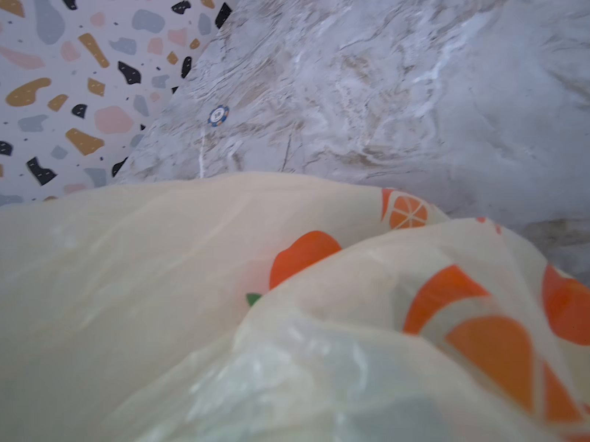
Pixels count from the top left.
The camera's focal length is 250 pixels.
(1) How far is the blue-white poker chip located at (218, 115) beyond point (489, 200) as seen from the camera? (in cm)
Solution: About 21.2 centimetres further away.
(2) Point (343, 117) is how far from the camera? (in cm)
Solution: Roughly 29.5 centimetres from the viewpoint.
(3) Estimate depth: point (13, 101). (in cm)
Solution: 41.1 centimetres or so.
